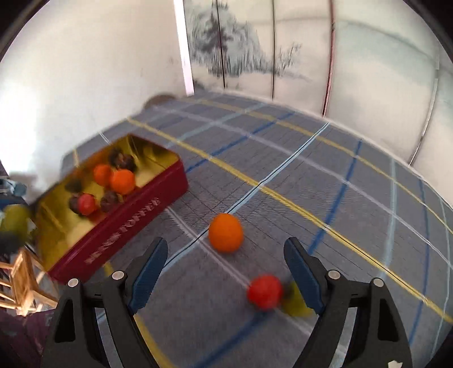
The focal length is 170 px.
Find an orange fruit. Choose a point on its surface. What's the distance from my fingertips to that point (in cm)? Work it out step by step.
Where the fingertips would meet: pixel (226, 239), depth ≈ 12.9 cm
Orange fruit: pixel (225, 234), depth ≈ 15.6 cm
Forward = object depth − fingertip depth = 15.6 − 12.9 = 2.7 cm
Right of the fingertips ≈ -0.1 cm
Down from the fingertips ≈ 0.3 cm
Straight-line distance = √(forward² + right² + down²) = √(2.7² + (-0.1)² + 0.3²) = 2.7 cm
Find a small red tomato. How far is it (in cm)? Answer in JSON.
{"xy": [265, 293], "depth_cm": 11.7}
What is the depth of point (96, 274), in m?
0.147
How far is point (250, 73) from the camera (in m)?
1.041
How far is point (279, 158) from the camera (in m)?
0.276
